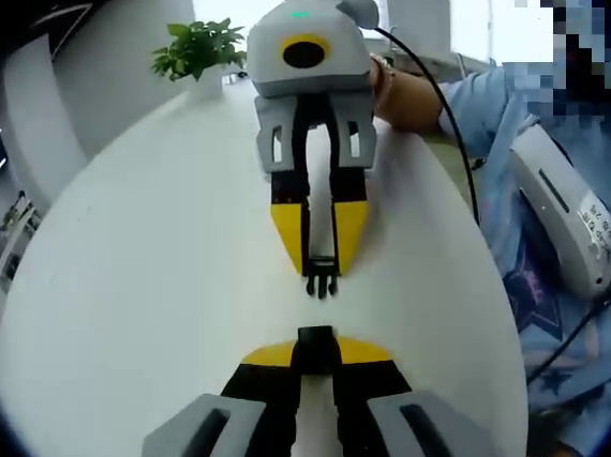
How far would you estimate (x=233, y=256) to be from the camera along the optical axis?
0.177 metres

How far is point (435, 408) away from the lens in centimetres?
4.2

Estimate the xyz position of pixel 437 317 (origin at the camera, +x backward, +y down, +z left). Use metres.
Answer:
(-0.121, 0.057, -0.086)

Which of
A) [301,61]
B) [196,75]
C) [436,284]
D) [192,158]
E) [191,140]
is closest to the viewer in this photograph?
[301,61]

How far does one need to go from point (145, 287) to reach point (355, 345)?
0.598ft

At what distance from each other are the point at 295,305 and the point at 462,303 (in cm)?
11.7

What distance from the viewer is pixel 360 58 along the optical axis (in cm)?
10.9

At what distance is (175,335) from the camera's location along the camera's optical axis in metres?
0.133

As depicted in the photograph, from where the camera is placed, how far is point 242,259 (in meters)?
0.173

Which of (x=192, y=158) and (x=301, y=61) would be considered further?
(x=192, y=158)

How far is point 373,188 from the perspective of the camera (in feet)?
0.694

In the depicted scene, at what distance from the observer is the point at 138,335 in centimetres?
13.2

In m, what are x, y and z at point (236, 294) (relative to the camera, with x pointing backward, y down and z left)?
(-0.152, 0.047, 0.050)

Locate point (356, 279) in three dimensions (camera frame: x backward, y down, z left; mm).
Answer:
(-150, 35, -35)

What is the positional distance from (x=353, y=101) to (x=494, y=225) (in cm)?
21.3

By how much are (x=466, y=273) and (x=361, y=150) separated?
0.120 meters

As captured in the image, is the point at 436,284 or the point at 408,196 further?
the point at 408,196

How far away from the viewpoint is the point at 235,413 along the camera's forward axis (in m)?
0.047

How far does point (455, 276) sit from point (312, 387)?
12.4 cm

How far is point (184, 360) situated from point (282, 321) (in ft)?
0.249

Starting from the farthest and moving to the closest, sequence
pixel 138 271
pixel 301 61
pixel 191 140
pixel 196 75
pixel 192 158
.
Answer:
pixel 196 75, pixel 191 140, pixel 192 158, pixel 138 271, pixel 301 61

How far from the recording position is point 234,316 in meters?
0.141

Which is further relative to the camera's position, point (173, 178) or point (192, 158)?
point (192, 158)
